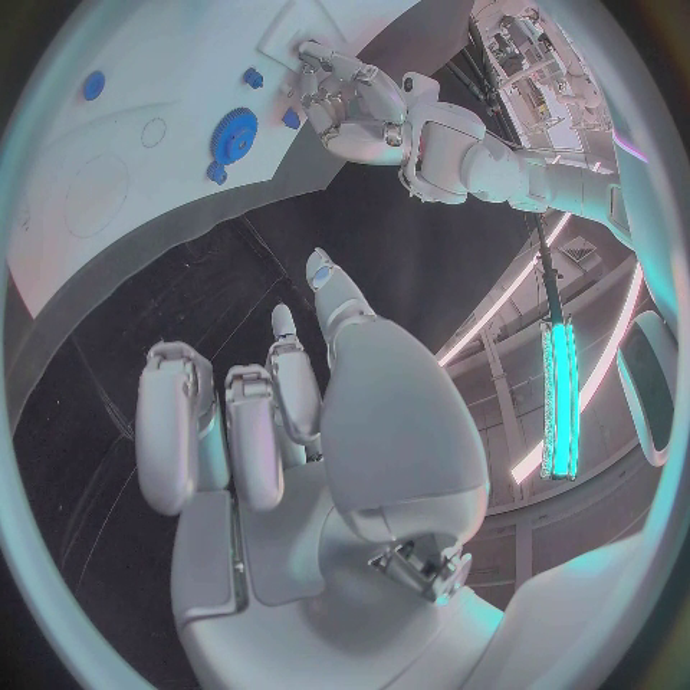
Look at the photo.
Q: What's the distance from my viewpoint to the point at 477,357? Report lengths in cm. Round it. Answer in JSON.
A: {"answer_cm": 257}
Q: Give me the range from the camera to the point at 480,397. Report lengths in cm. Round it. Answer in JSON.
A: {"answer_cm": 222}
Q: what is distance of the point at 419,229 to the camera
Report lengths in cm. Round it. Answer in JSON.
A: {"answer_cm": 94}
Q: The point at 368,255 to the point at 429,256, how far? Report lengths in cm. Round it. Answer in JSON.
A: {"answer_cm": 37}
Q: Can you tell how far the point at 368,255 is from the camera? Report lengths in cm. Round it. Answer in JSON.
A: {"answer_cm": 100}
